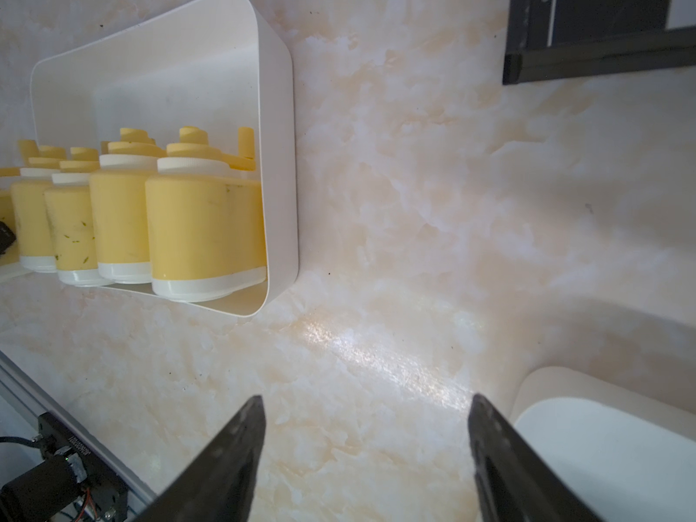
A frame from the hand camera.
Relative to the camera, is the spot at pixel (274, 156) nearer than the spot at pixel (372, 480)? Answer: yes
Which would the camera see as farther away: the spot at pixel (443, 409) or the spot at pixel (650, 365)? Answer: The spot at pixel (443, 409), by depth.
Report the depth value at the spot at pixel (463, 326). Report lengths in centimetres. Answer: About 17.7cm from the camera.
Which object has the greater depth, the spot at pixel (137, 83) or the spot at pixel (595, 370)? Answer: That would be the spot at pixel (137, 83).
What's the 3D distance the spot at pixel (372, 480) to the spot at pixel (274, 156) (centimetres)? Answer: Estimated: 22.7cm.
